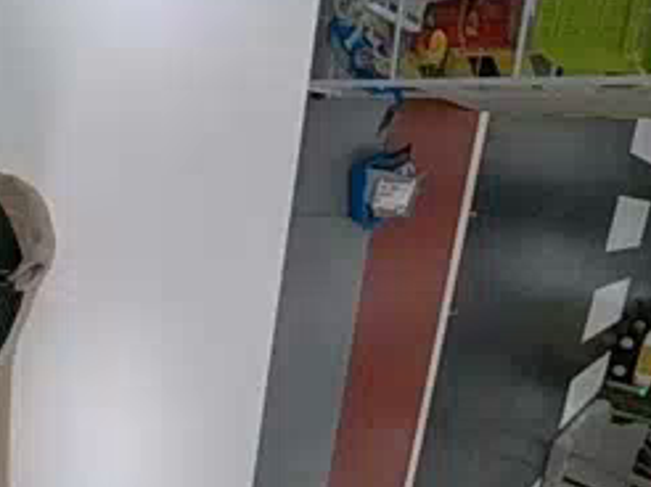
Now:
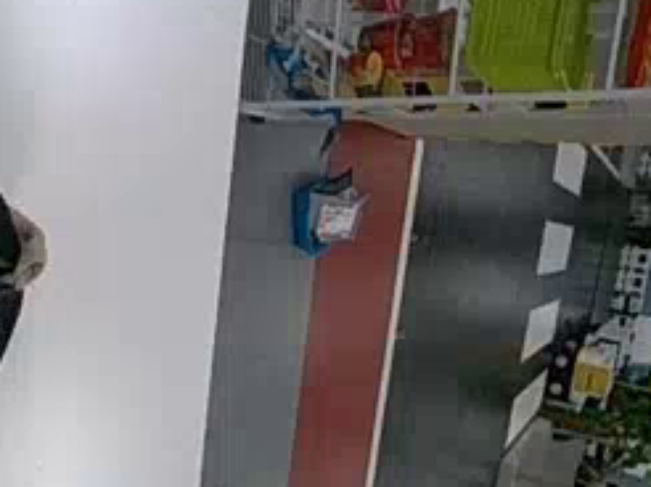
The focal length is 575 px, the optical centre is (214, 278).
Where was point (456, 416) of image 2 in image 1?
[508, 394]
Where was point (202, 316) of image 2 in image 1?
[263, 303]
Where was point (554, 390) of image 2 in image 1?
[617, 372]
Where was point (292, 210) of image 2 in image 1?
[348, 185]
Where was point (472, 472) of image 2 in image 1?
[522, 450]
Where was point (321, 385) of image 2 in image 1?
[370, 357]
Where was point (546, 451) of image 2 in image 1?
[604, 433]
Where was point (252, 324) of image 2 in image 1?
[305, 295]
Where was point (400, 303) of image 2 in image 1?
[456, 278]
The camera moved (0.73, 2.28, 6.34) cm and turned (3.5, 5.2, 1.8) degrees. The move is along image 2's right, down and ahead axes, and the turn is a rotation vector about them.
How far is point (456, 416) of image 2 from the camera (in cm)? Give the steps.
Match in image 1: (508, 394)
Lens distortion: small
With the camera's turn undone = (508, 394) rotated by (-3.5, -5.2, -1.8) degrees = (452, 417)
Disparity in x = 452 - 456 = -4 px, too small to triangulate
Estimated depth ≈ 434.2 cm
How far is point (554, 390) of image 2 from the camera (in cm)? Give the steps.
Match in image 1: (617, 372)
Lens distortion: small
With the camera's turn undone = (617, 372) rotated by (-3.5, -5.2, -1.8) degrees = (551, 391)
Disparity in x = 551 - 554 = -3 px, too small to triangulate
Estimated depth ≈ 783.0 cm
